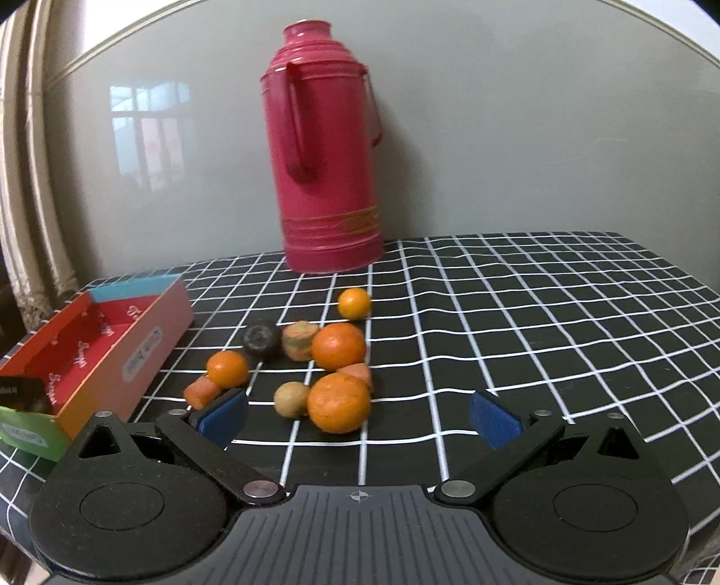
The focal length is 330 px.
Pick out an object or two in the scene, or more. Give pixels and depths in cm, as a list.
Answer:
- pale round fruit (291, 398): 20.9 cm
- dark fruit (261, 338): 27.7 cm
- black checked cloth (518, 315): 30.6 cm
- tall red thermos (326, 153): 37.4 cm

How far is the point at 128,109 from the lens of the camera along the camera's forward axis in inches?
17.80

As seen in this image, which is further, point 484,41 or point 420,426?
point 484,41

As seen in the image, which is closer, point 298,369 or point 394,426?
point 394,426

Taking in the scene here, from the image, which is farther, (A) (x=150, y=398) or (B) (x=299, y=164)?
(B) (x=299, y=164)

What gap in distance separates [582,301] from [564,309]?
36 millimetres

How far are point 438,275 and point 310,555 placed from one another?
0.39m

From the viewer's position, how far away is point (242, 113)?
18.65 inches

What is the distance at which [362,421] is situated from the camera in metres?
0.20

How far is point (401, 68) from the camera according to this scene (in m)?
0.44

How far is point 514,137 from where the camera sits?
478 millimetres

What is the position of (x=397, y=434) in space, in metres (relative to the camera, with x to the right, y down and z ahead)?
(0.023, 0.076, 0.199)

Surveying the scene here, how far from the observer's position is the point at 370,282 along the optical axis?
405mm

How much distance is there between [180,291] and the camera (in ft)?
1.09

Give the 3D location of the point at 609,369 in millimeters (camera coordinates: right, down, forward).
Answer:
(202, 47, 215)

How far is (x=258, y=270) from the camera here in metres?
0.49

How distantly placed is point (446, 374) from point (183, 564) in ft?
0.75

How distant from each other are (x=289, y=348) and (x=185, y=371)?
10.5 centimetres
